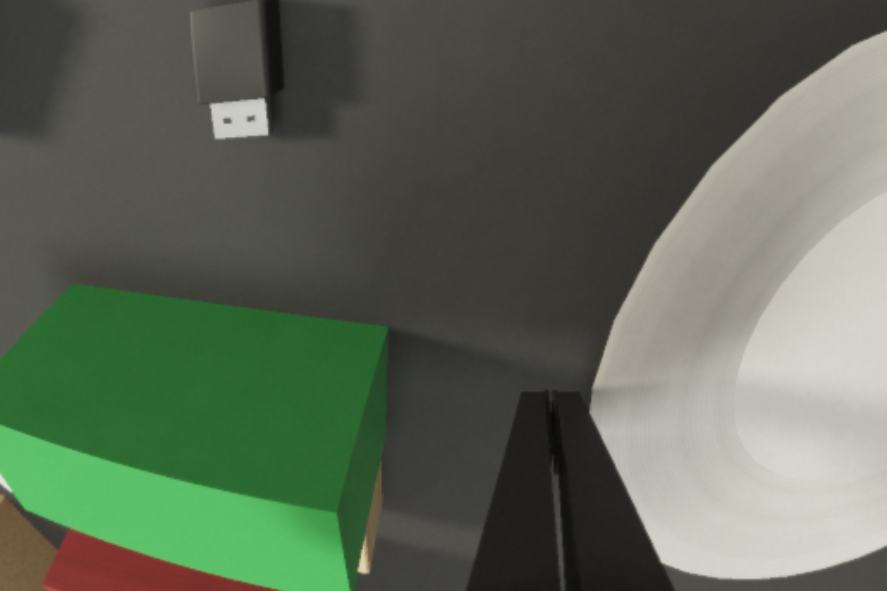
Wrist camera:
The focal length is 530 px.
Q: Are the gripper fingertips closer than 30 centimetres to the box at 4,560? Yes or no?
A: No.
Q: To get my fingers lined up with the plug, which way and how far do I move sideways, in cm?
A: 6.6 centimetres to the left.
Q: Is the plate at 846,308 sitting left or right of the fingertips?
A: Right.
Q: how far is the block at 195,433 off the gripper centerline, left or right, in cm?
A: 7.8 centimetres to the left.
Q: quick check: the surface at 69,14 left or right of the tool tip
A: Left.
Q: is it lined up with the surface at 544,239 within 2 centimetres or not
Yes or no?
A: No.
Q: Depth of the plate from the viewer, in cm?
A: About 13.3 centimetres.
